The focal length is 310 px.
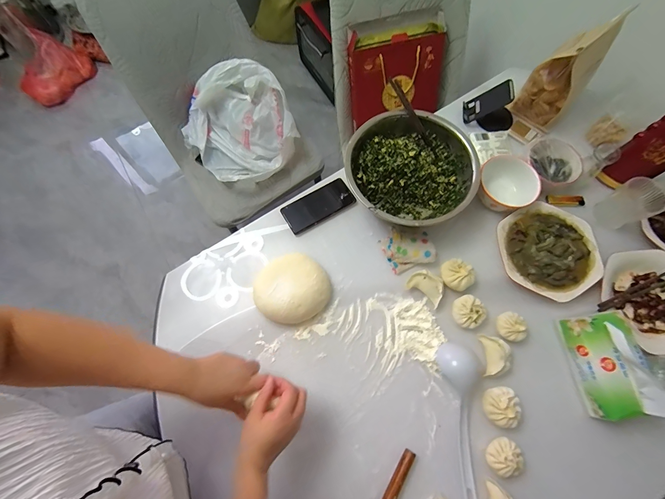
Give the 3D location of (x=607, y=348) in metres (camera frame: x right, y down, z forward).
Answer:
(0.489, 0.175, 0.552)

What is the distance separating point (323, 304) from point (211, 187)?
69.4 cm

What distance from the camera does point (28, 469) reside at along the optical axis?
213 mm

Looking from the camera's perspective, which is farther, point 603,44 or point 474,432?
point 603,44

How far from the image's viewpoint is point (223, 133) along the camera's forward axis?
1088mm

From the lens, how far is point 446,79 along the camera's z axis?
103.5 centimetres

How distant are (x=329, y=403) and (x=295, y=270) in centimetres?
25.5

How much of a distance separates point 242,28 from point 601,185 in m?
1.140

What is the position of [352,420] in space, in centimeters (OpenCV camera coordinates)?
(3.7, 31.2, 56.7)

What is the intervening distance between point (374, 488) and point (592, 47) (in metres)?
0.939

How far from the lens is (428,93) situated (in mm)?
1041

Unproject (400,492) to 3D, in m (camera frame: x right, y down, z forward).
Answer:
(0.116, 0.414, 0.531)

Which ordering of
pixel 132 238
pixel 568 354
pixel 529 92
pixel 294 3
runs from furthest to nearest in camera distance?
pixel 294 3, pixel 132 238, pixel 529 92, pixel 568 354

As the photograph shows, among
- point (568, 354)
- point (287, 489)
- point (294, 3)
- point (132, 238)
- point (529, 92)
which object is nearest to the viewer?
point (287, 489)

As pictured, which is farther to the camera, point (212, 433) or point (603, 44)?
point (603, 44)

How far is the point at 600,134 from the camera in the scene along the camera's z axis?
2.492ft

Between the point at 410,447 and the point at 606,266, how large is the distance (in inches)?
21.69

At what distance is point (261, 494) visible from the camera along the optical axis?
1.318 ft

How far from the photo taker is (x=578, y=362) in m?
0.576

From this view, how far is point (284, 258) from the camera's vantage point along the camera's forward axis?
61.3cm

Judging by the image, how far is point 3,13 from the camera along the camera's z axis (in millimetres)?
1752

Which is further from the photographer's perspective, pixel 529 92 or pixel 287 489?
pixel 529 92

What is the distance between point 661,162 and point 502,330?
48.1cm
